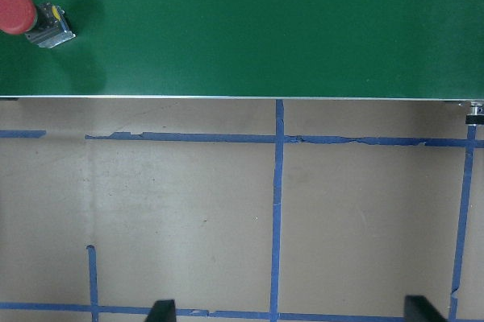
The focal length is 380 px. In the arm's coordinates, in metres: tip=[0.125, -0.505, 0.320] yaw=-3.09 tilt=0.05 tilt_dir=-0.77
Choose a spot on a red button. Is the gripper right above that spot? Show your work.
Red button: at (17, 6)
Going straight down, the gripper lands at: (279, 197)
Gap right in the picture ≈ -0.238 m
Gap up in the picture ≈ 0.202 m
Picture right, in the arm's axes = (cos(yaw), sin(yaw)) = (cos(-3.09), sin(-3.09)) = (-0.999, -0.052)
Picture up, in the arm's axes = (-sin(yaw), cos(yaw)) = (0.052, -0.999)
Move = gap right * picture right + gap up * picture up = -0.238 * (-0.999, -0.052) + 0.202 * (0.052, -0.999) = (0.248, -0.189) m
Goal = tip + move = (0.125, -0.505) + (0.248, -0.189) = (0.373, -0.694) m
Length of the move = sqrt(0.248^2 + (-0.189)^2) = 0.312 m
Lined up (within 0.02 m)? 0.312 >= 0.02, so no
